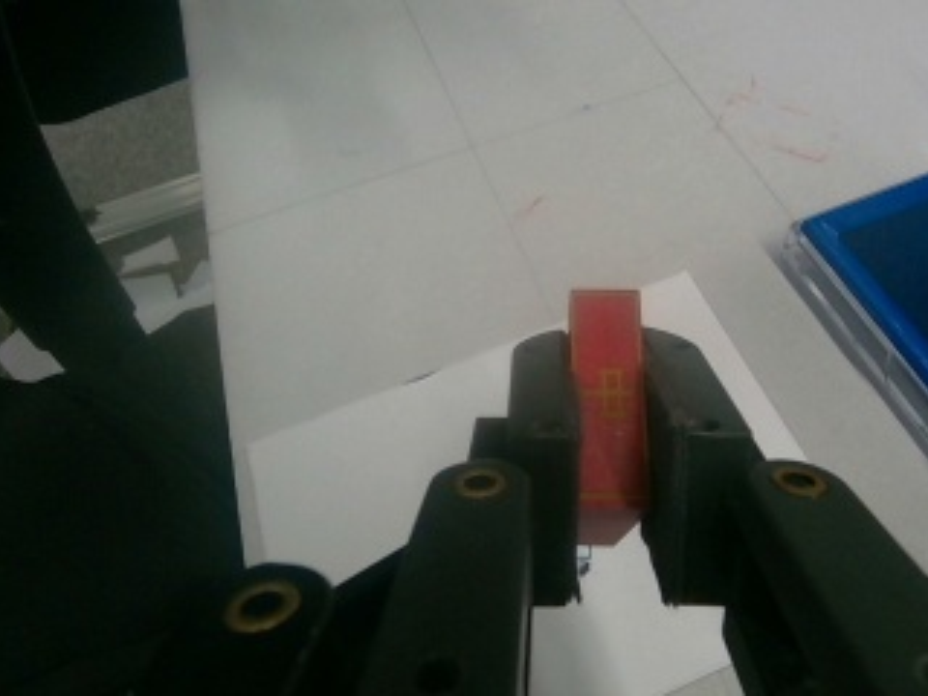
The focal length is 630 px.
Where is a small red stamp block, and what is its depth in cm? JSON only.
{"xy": [607, 329], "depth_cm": 9.9}
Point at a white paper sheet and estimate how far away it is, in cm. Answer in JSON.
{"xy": [343, 471], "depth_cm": 18.5}
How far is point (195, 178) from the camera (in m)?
1.177
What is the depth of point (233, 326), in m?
0.216
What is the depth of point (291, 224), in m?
0.237
